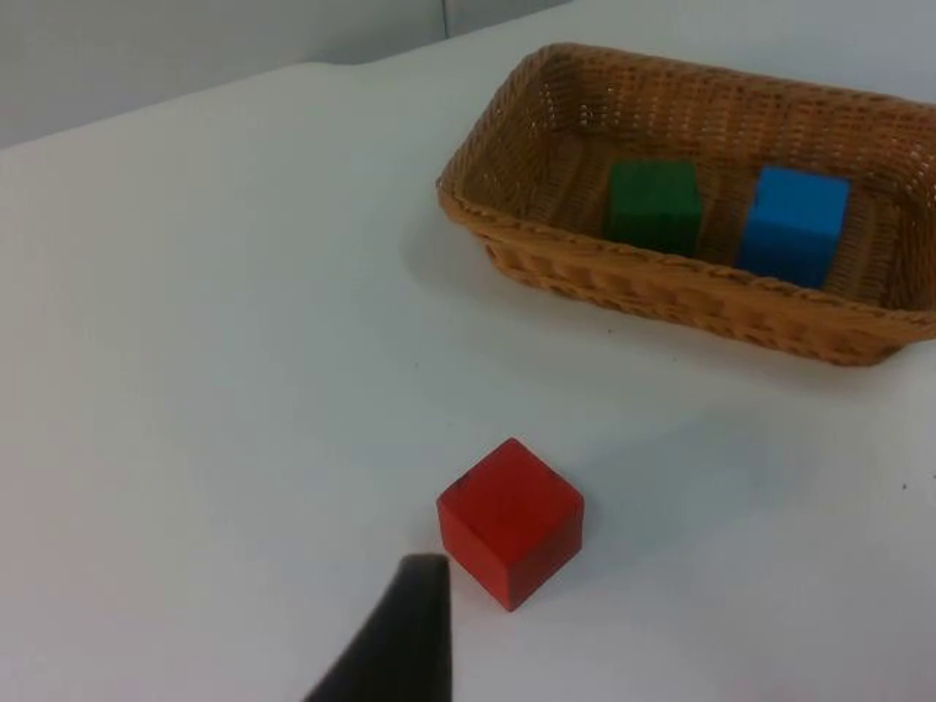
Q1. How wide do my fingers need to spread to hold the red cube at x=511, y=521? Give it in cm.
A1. 6.4

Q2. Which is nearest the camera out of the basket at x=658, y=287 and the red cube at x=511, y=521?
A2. red cube

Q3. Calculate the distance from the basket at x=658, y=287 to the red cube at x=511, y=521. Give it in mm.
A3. 175

